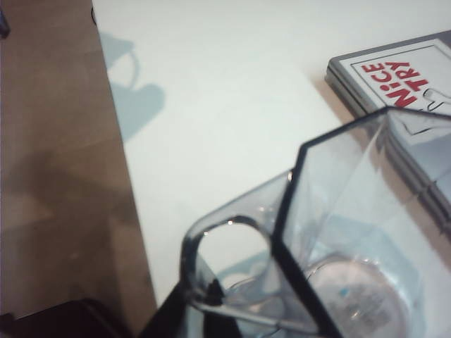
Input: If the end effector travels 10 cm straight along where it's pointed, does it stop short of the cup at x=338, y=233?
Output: No
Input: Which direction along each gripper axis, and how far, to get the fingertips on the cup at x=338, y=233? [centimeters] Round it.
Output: Right 7 cm; down 5 cm; forward 8 cm
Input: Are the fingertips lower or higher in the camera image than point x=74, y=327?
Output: Higher
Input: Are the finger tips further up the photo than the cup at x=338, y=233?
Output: No
